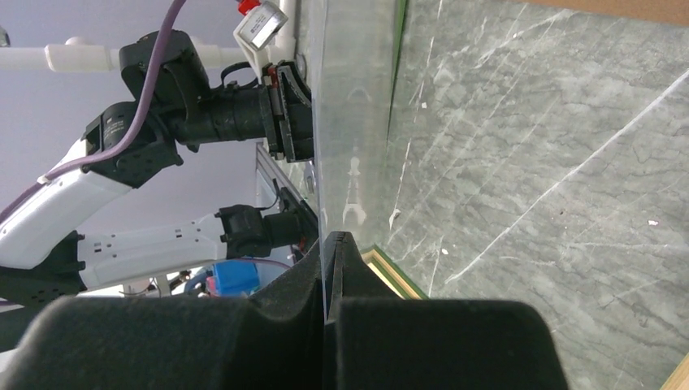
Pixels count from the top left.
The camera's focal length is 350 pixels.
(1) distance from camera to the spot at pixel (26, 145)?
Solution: 647 mm
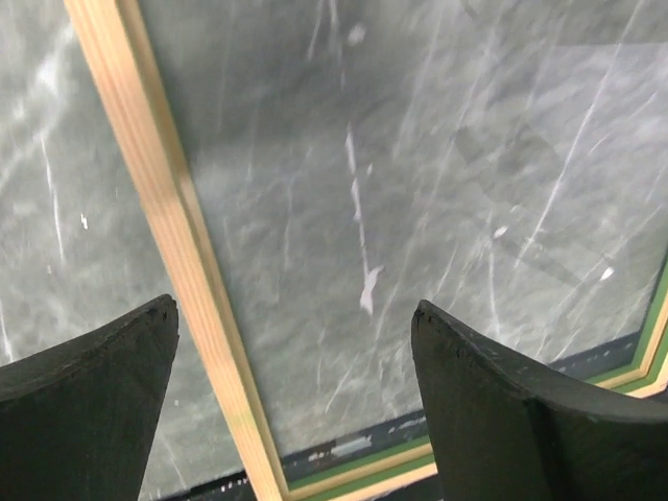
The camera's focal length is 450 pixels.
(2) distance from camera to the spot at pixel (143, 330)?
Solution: 114 mm
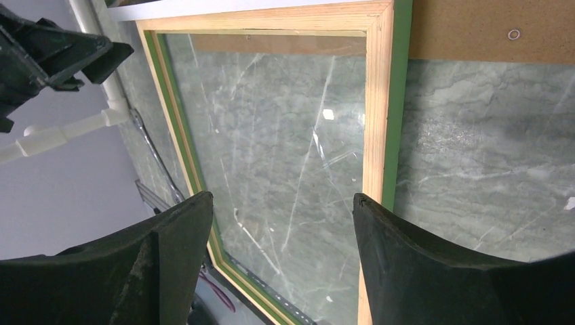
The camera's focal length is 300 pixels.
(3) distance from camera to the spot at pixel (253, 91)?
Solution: 283 mm
